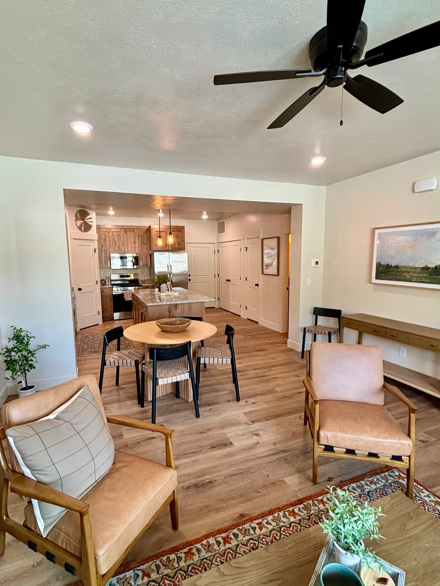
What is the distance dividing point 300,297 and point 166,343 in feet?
9.58

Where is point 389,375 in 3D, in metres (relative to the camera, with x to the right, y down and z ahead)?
(1.93, 0.95, 3.39)

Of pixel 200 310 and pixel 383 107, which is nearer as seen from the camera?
pixel 383 107

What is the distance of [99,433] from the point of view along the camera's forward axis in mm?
1445

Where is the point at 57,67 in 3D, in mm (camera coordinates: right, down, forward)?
(-947, -1310, 1594)

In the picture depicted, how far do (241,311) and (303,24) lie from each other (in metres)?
6.39

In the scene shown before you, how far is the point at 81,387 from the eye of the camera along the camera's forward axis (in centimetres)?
161

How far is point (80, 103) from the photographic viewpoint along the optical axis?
77.6 inches

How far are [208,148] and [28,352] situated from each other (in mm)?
2883

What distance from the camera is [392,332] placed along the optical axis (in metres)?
3.41

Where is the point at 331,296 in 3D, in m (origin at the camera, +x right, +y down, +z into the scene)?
(1.82, 0.07, 4.82)

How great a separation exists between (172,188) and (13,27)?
2.46m

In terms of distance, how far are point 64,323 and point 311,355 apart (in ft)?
9.33

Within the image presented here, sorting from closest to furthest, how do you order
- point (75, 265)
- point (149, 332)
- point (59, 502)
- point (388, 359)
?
point (59, 502), point (149, 332), point (388, 359), point (75, 265)

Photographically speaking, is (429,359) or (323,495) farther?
(429,359)

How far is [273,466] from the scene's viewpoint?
2.19 metres

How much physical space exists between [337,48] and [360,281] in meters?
3.46

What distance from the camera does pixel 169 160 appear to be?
3.24m

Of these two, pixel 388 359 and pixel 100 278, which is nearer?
pixel 388 359

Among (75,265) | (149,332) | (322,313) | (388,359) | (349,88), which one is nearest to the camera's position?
(349,88)

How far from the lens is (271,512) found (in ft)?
5.79

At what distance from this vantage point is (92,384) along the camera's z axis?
1.68 metres

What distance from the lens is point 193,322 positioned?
3.38m
